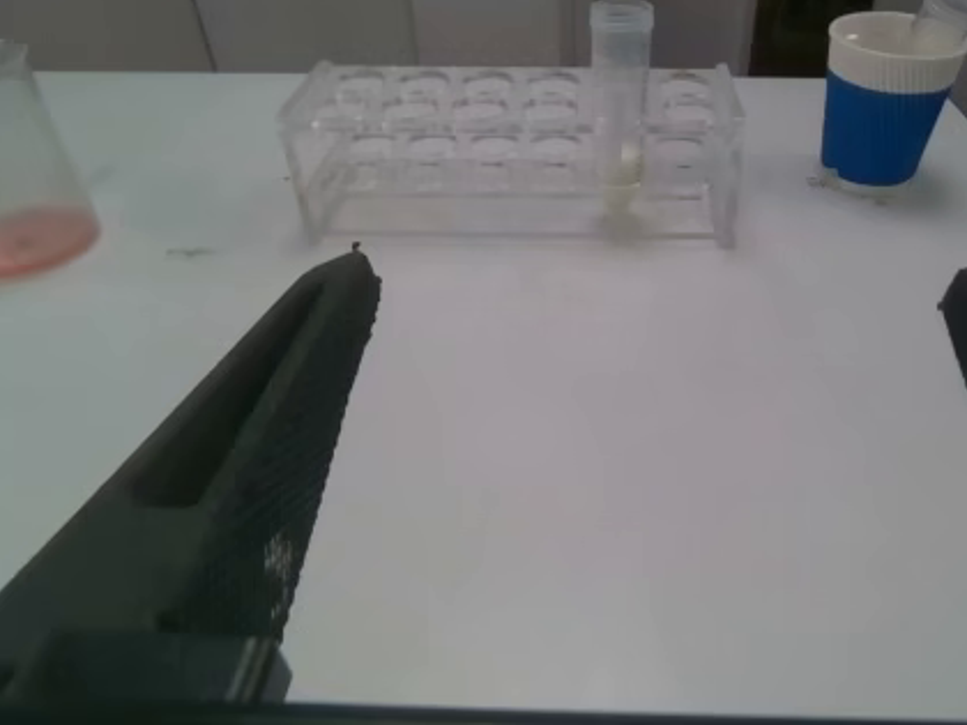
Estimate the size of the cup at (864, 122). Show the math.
Actual size ≈ 11.0 cm
Edges: (838, 186), (910, 14)
Apparent size = √((910 - 838)² + (186 - 14)²) = 186 px
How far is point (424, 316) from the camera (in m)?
0.368
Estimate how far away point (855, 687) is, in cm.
23.2
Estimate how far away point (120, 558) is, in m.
0.070
